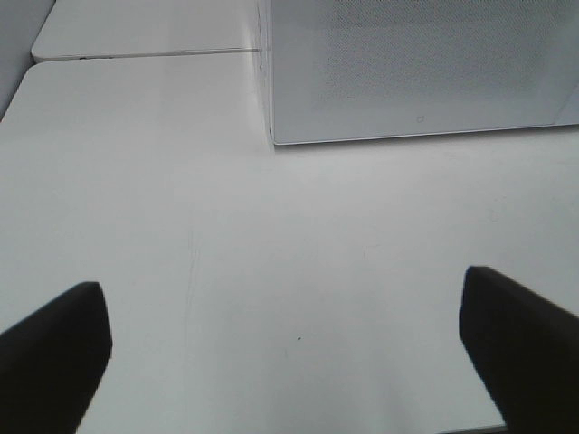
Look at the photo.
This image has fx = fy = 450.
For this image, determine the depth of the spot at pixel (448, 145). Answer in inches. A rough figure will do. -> Somewhere near 21 in.
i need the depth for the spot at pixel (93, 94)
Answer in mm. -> 607 mm or so.
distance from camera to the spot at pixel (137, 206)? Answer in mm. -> The spot at pixel (137, 206) sits about 476 mm away.
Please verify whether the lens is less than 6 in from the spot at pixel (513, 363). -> yes
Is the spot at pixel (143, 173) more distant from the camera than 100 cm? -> no
